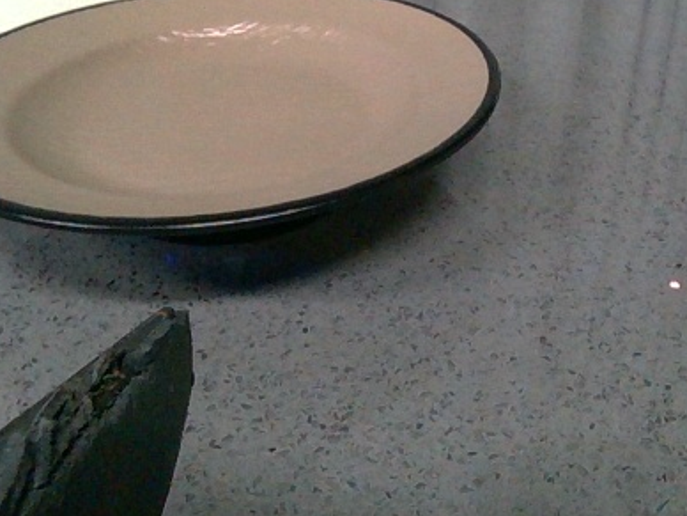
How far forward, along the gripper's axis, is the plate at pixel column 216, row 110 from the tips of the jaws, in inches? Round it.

9 in

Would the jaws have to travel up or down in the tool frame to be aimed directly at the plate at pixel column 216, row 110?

down

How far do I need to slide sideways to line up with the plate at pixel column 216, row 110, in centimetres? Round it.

9 cm to the left

